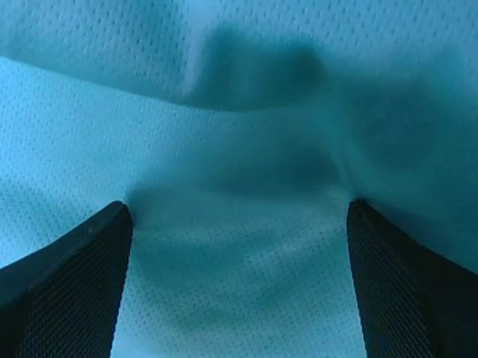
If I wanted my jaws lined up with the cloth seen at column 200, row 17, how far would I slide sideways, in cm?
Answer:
0.5 cm to the left
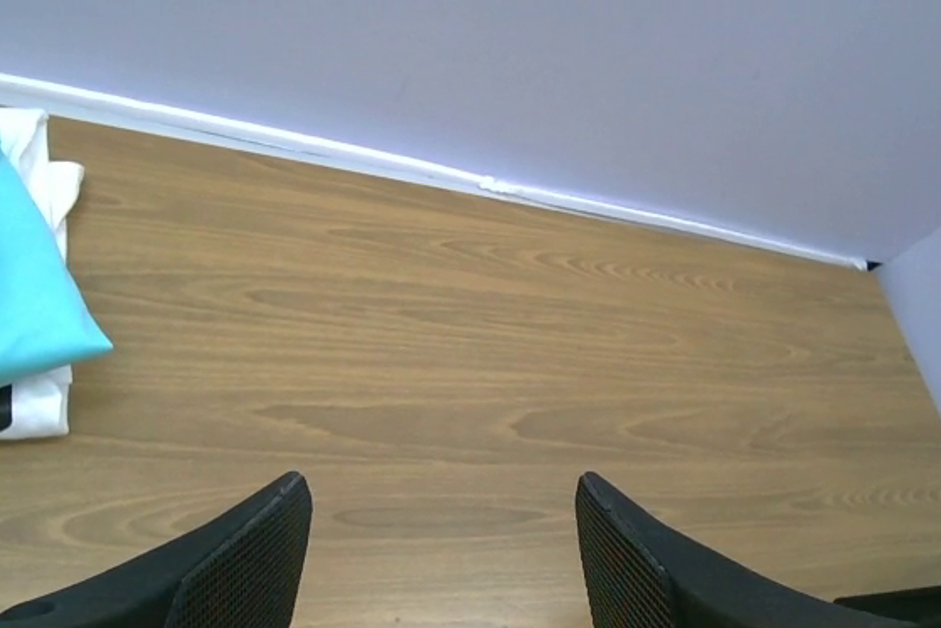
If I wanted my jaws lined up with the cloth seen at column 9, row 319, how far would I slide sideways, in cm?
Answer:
22.7 cm to the left
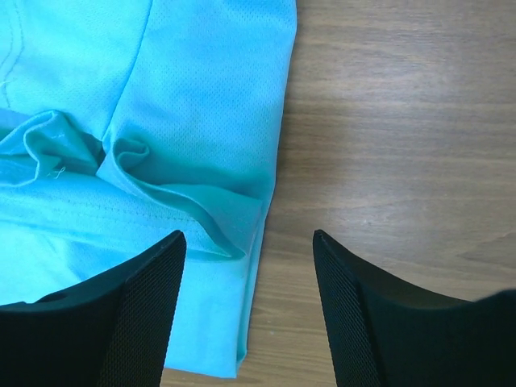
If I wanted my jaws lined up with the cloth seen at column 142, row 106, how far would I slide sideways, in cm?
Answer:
5.4 cm to the left
